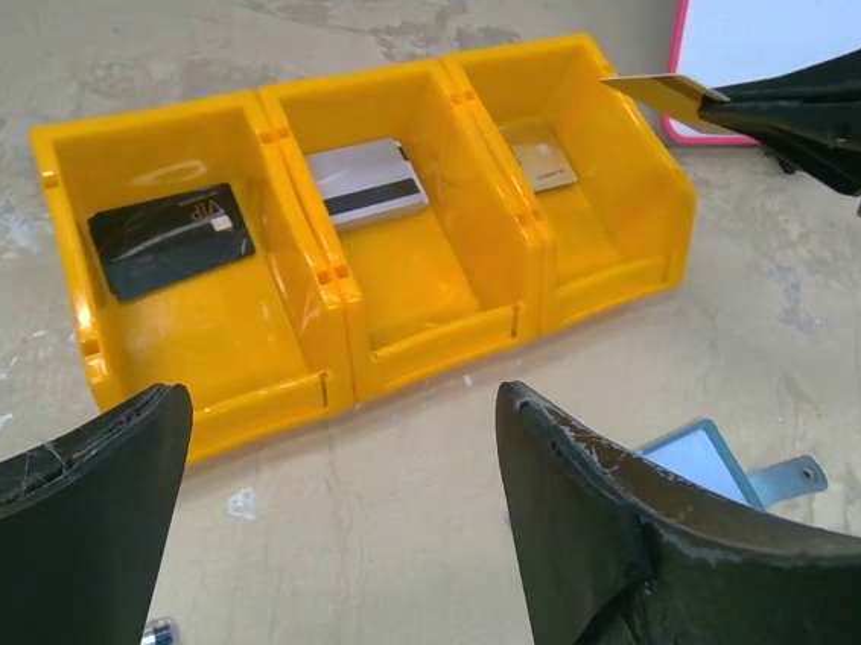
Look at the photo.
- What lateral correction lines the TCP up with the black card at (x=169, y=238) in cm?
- 11.6 cm to the left
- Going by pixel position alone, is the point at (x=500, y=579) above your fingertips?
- no
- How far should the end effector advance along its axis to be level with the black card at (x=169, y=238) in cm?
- 20.7 cm
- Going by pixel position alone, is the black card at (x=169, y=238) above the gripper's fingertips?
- yes
